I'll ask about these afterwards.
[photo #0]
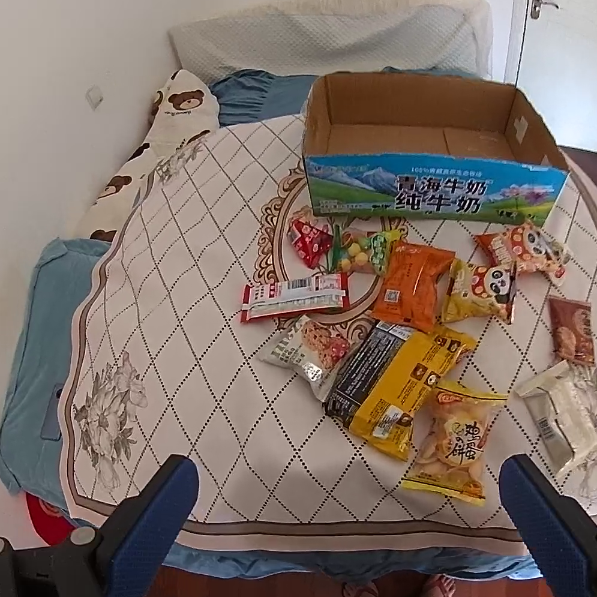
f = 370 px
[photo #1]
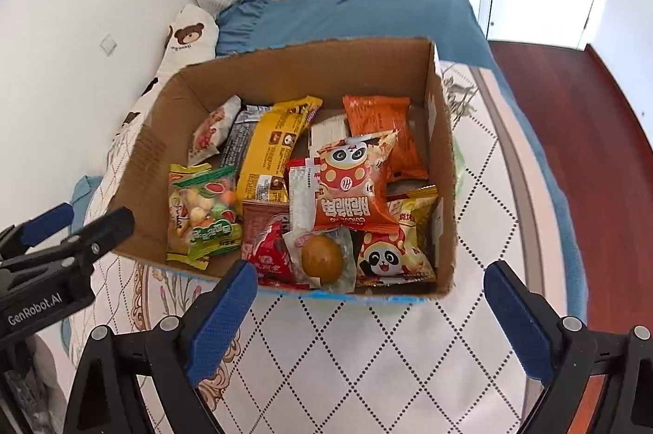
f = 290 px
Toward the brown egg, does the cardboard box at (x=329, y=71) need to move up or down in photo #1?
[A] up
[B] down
[B]
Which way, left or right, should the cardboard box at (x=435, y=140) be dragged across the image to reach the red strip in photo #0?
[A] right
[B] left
[B]
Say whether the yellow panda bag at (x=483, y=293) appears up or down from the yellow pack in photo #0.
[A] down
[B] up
[B]
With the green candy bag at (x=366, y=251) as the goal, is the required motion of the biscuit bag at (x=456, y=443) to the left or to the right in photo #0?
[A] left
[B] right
[A]
